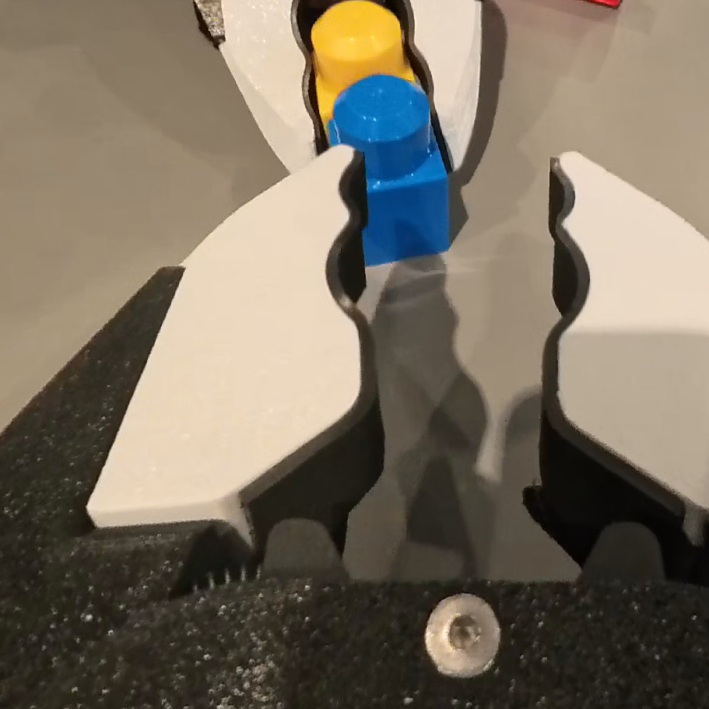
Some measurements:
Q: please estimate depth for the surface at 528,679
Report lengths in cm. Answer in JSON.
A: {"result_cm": 5.2}
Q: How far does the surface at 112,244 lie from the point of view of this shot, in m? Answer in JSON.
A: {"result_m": 0.222}
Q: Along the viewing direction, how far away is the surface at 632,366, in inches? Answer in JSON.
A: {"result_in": 2.9}
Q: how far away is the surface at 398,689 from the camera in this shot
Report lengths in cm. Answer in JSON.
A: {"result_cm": 5.3}
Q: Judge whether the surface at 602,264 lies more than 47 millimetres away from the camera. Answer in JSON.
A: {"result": true}
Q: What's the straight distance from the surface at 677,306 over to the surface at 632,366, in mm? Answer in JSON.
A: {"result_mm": 14}
